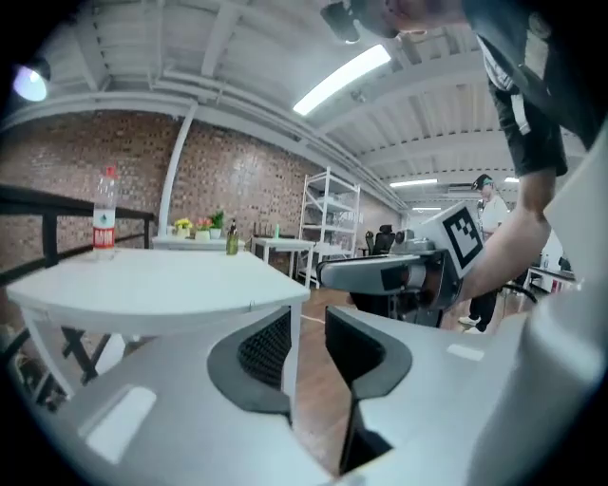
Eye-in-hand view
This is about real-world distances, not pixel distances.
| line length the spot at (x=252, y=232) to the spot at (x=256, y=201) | 1.6 ft |
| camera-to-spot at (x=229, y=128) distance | 5.5 ft |
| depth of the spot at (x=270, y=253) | 7.8 ft |
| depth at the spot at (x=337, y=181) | 7.6 ft |
